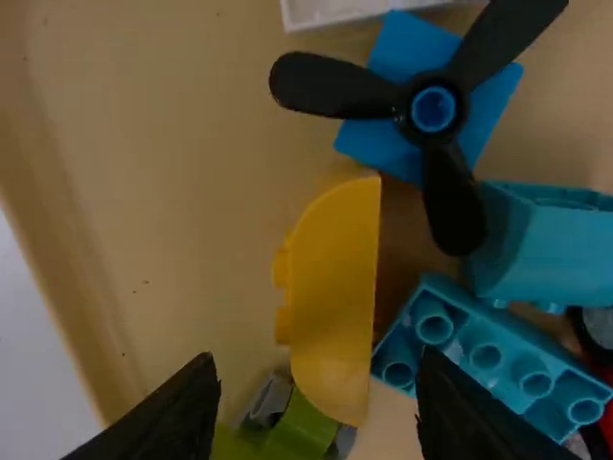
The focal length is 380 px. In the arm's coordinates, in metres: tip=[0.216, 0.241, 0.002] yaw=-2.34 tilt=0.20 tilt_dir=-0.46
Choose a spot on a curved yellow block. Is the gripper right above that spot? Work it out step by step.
Curved yellow block: pixel (334, 298)
Spot straight below the gripper: (316, 369)
Error right in the picture ≈ 0.005 m
Error up in the picture ≈ 0.021 m
Picture right, in the arm's axes = (cos(yaw), sin(yaw)) = (cos(-2.34), sin(-2.34)) = (-0.696, -0.718)
Picture up, in the arm's axes = (-sin(yaw), cos(yaw)) = (0.718, -0.696)
Move = error right × picture right + error up × picture up = 0.005 × (-0.696, -0.718) + 0.021 × (0.718, -0.696) = (0.012, -0.018) m
Goal = tip + move = (0.216, 0.241) + (0.012, -0.018) = (0.228, 0.223) m
Length of the move = √(0.012² + (-0.018)²) = 0.022 m
Lined up (within 0.02 m)? 0.022 ≥ 0.02, so no
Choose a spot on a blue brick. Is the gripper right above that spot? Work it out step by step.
Blue brick: pixel (488, 356)
Spot straight below the gripper: (316, 369)
Error right in the picture ≈ 0.047 m
Error up in the picture ≈ -0.001 m
Picture right, in the arm's axes = (cos(yaw), sin(yaw)) = (cos(-2.34), sin(-2.34)) = (-0.696, -0.718)
Picture up, in the arm's axes = (-sin(yaw), cos(yaw)) = (0.718, -0.696)
Move = error right × picture right + error up × picture up = 0.047 × (-0.696, -0.718) + (-0.001) × (0.718, -0.696) = (-0.033, -0.033) m
Goal = tip + move = (0.216, 0.241) + (-0.033, -0.033) = (0.183, 0.208) m
Length of the move = √((-0.033)² + (-0.033)²) = 0.047 m
Lined up (within 0.02 m)? 0.047 ≥ 0.02, so no
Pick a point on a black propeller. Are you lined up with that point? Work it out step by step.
Black propeller: pixel (442, 105)
Spot straight below the gripper: (316, 369)
Error right in the picture ≈ 0.027 m
Error up in the picture ≈ 0.064 m
Picture right, in the arm's axes = (cos(yaw), sin(yaw)) = (cos(-2.34), sin(-2.34)) = (-0.696, -0.718)
Picture up, in the arm's axes = (-sin(yaw), cos(yaw)) = (0.718, -0.696)
Move = error right × picture right + error up × picture up = 0.027 × (-0.696, -0.718) + 0.064 × (0.718, -0.696) = (0.027, -0.064) m
Goal = tip + move = (0.216, 0.241) + (0.027, -0.064) = (0.243, 0.177) m
Length of the move = √(0.027² + (-0.064)²) = 0.069 m
Lined up (within 0.02 m)? 0.069 ≥ 0.02, so no
